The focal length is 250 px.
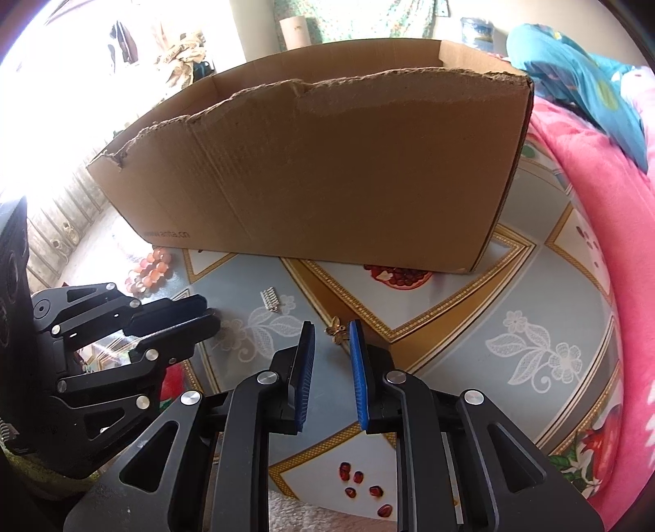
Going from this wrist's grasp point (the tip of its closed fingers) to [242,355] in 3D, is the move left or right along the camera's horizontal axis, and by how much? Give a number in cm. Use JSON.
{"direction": "left", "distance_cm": 5.5}

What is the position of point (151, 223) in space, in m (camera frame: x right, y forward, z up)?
(-0.156, 0.170, 0.039)

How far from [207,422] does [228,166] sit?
0.11 meters

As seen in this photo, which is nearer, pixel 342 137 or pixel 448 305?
pixel 342 137

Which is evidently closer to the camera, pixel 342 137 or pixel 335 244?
pixel 342 137

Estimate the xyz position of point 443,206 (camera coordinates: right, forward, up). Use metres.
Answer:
(0.047, 0.100, 0.027)

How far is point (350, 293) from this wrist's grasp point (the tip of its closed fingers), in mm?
29

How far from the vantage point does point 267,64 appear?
22.2 cm

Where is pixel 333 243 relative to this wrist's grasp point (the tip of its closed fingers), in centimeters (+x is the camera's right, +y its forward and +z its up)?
(-0.2, 1.3, 5.1)

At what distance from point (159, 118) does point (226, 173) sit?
0.669 feet

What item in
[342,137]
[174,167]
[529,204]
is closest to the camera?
[342,137]

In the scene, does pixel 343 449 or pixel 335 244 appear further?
pixel 335 244

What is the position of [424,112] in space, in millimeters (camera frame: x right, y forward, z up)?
(30, 68, 52)

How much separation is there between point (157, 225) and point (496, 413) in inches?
9.61

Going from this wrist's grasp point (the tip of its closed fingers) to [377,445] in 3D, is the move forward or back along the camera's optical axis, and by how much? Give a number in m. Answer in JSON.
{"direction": "back", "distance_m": 0.034}

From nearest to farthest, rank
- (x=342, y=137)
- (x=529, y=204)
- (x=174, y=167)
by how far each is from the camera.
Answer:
(x=342, y=137)
(x=174, y=167)
(x=529, y=204)

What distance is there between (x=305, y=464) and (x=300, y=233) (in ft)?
0.41

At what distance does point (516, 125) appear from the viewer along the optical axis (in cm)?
5.9

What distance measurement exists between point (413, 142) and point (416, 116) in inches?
0.42

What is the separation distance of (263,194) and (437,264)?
10.2 centimetres

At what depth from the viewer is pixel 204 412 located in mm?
63

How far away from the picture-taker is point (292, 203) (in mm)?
121

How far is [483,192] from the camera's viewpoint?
87 millimetres

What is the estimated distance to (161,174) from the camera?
0.12m

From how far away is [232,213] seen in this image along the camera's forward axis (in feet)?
0.45

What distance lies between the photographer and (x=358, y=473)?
0.09m

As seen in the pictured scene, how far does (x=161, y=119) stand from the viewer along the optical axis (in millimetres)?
195
